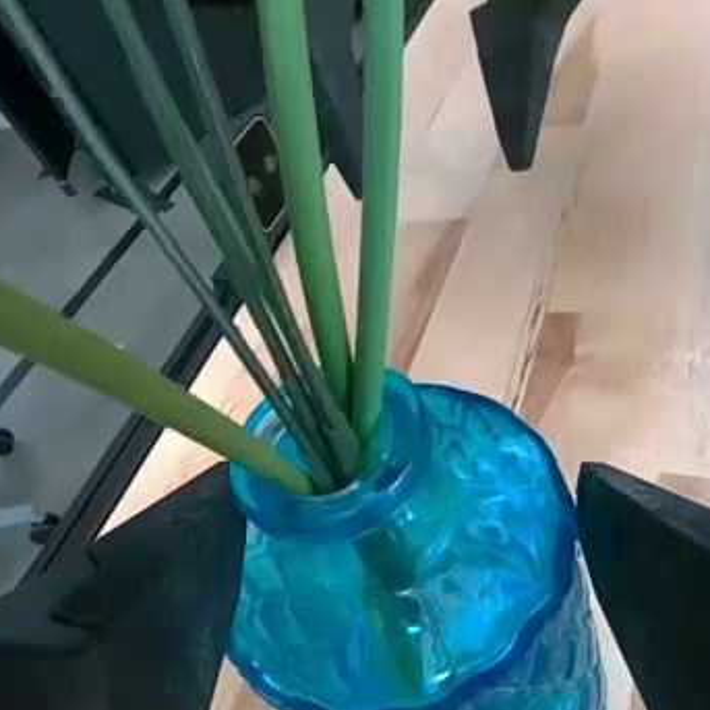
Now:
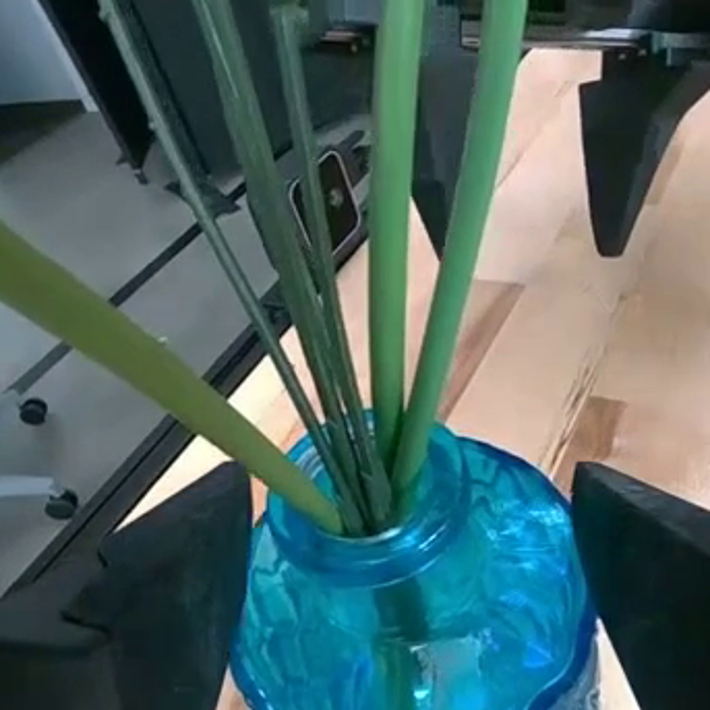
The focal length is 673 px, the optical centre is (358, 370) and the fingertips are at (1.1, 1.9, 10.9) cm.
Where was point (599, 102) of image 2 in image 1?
[490, 27]
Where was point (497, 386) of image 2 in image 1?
[457, 318]
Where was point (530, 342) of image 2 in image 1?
[481, 272]
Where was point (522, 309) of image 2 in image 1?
[469, 242]
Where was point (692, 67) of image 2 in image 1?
out of view
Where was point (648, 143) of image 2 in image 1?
[538, 56]
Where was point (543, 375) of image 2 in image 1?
[498, 301]
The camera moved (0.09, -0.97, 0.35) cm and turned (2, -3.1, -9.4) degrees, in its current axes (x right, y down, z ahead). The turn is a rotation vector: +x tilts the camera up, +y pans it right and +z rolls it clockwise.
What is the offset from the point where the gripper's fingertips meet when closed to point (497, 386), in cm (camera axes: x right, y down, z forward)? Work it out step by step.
Match in image 1: (457, 318)
Lens distortion: small
Without the rotation = (457, 318) rotated by (-2, 3.1, 9.4) degrees = (500, 361)
Parallax in y = 361 - 386 = -25 px
Pixels from centre = 361 - 370 = -9 px
Depth = (focal length * move down - pixels from centre * move ahead) / parallax = (673 * (-0.97) - (-9) * 0.35) / (-25) = (-652.81 - (-3.15)) / (-25) = -649.66 / (-25) = 26.0 cm
Right of the camera = (x - centre x) * depth / focal length = (497 - 358) * 26.0 / 673 = 5.4 cm
Down from the camera = (y - centre y) * depth / focal length = (386 - 370) * 26.0 / 673 = 0.6 cm
Offset = (right, down, depth) - fingertips = (5.4, 0.6, 26.0) - (1.1, 1.9, 10.9) = (4.3, -1.3, 15.1) cm
Is that point where the fingertips would close? no
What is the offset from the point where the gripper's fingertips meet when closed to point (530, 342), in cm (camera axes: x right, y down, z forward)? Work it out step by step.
Match in image 1: (481, 272)
Lens distortion: small
Without the rotation = (481, 272) rotated by (-2, 3.1, 9.4) degrees = (531, 319)
Parallax in y = 319 - 342 = -23 px
Pixels from centre = 319 - 370 = -51 px
Depth = (focal length * move down - pixels from centre * move ahead) / parallax = (673 * (-0.97) - (-51) * 0.35) / (-23) = (-652.81 - (-17.85)) / (-23) = -634.96 / (-23) = 27.6 cm
Right of the camera = (x - centre x) * depth / focal length = (530 - 358) * 27.6 / 673 = 7.1 cm
Down from the camera = (y - centre y) * depth / focal length = (342 - 370) * 27.6 / 673 = -1.1 cm
Offset = (right, down, depth) - fingertips = (7.1, -1.1, 27.6) - (1.1, 1.9, 10.9) = (6.0, -3.0, 16.7) cm
Is that point where the fingertips would close? no
